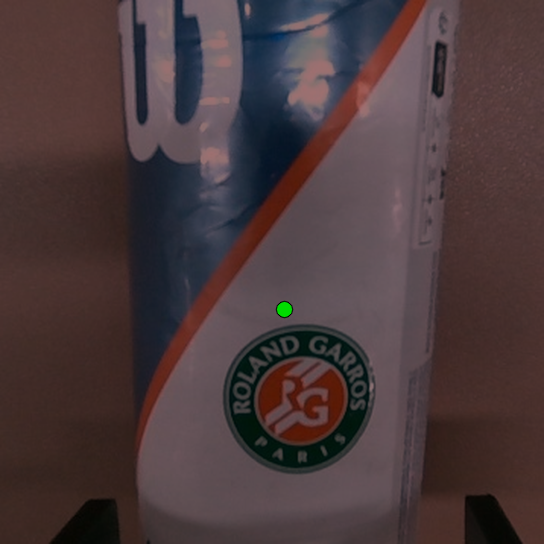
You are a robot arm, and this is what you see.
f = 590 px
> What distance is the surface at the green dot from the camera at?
The surface at the green dot sits about 109 millimetres away.
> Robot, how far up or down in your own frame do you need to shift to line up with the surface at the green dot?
63 millimetres up in the wrist view.
